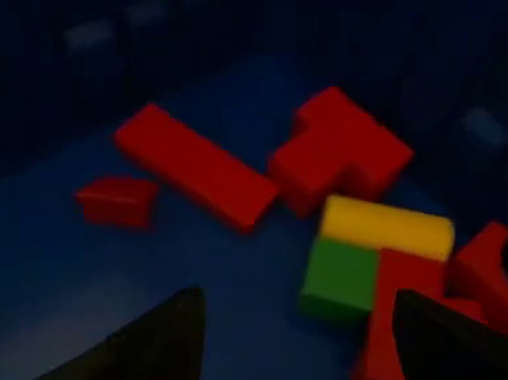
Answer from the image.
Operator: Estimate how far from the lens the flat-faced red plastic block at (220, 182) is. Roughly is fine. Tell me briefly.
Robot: Somewhere near 22 cm.
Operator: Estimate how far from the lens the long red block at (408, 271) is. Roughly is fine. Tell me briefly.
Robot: Somewhere near 19 cm.
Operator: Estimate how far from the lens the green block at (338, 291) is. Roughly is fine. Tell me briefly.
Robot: Somewhere near 19 cm.
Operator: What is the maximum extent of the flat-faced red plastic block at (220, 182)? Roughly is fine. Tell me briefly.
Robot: 9 cm end to end.
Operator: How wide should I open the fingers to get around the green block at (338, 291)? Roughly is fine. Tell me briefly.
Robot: It's about 3 cm across.
